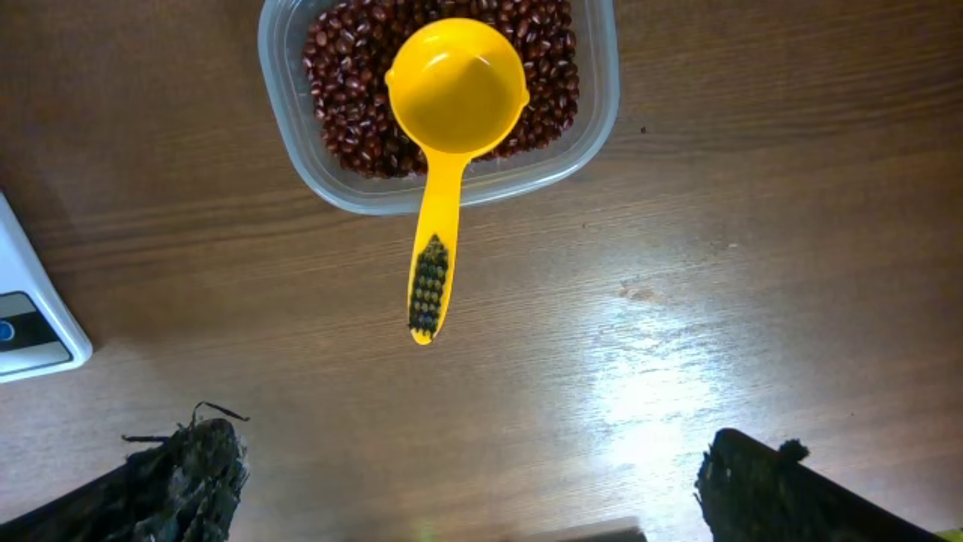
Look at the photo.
Your fingertips get to the yellow scoop at (x=456, y=74) if you move the hand 1.1 centimeters to the left, 5.9 centimeters up and 18.3 centimeters forward.
